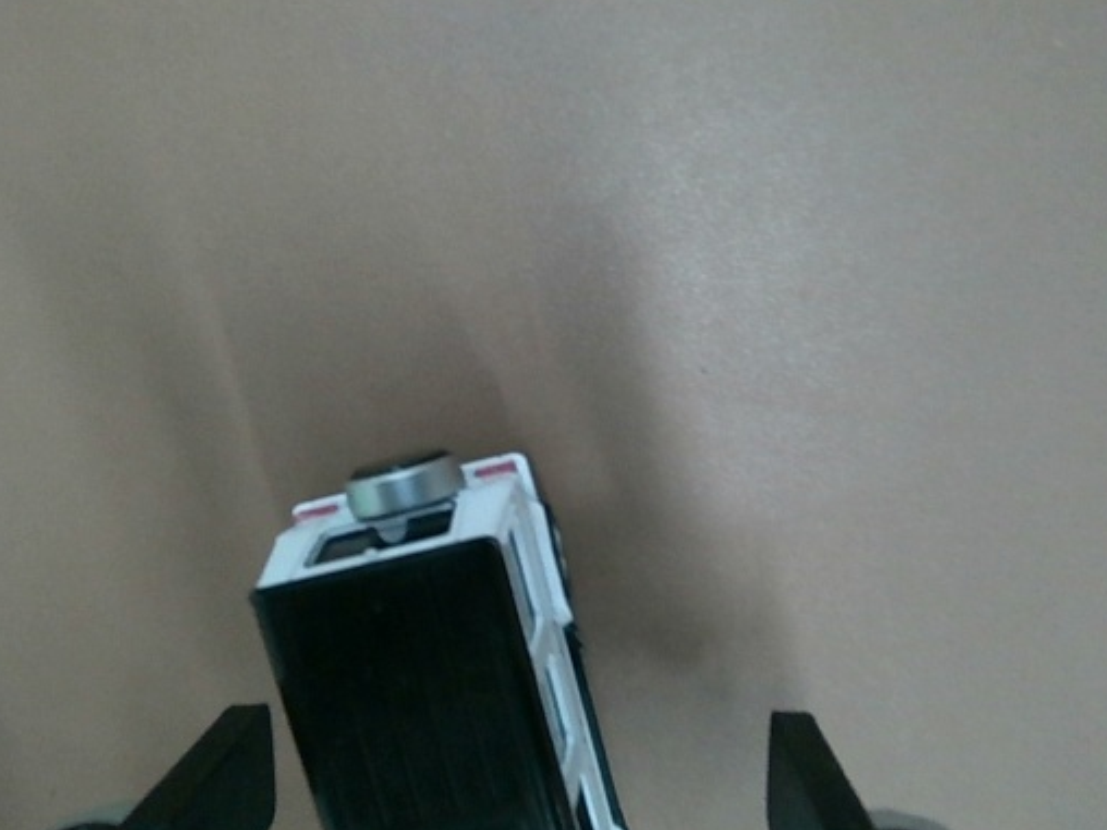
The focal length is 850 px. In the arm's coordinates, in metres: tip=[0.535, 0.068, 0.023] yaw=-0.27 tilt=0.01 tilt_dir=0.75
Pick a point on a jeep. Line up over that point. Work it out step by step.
Jeep: pixel (449, 739)
Spot straight below the gripper: (529, 732)
Offset right in the picture ≈ -0.011 m
Offset up in the picture ≈ 0.014 m
Picture right, in the arm's axes = (cos(yaw), sin(yaw)) = (cos(-0.27), sin(-0.27)) = (0.964, -0.267)
Picture up, in the arm's axes = (-sin(yaw), cos(yaw)) = (0.267, 0.964)
Move = offset right × picture right + offset up × picture up = -0.011 × (0.964, -0.267) + 0.014 × (0.267, 0.964) = (-0.007, 0.016) m
Goal = tip + move = (0.535, 0.068) + (-0.007, 0.016) = (0.528, 0.084) m
Length of the move = √((-0.007)² + 0.016²) = 0.017 m
Lined up already (within 0.02 m)? 0.017 < 0.02, so yes
